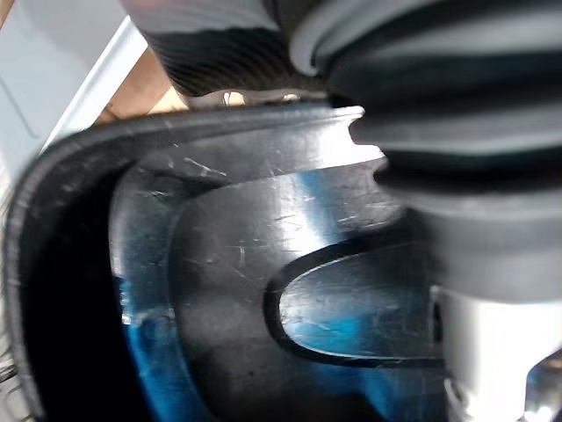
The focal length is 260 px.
Could you estimate how far pixel (x=479, y=308) is from the camera? A rough figure will do.
Answer: 7 cm
what is the distance from camera to pixel (x=251, y=141) minus the distance to pixel (x=525, y=109)
A rough figure will do.
Answer: 5 cm
Which is the far one, pixel (x=276, y=61) or pixel (x=389, y=70)?
Answer: pixel (x=276, y=61)
